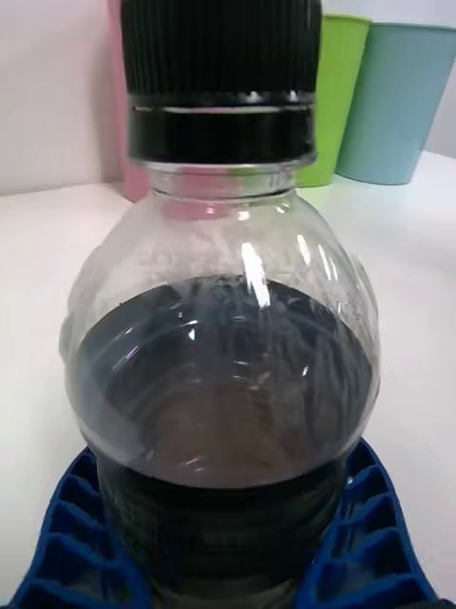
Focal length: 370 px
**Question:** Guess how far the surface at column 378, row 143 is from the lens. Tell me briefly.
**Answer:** The depth is 60.5 cm.

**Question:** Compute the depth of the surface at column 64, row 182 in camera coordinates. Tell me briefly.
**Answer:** The surface at column 64, row 182 sits about 52.4 cm away.

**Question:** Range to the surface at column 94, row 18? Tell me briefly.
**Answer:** 44.9 cm, roughly.

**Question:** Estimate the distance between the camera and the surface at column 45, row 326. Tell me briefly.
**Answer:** Somewhere near 27.1 cm.

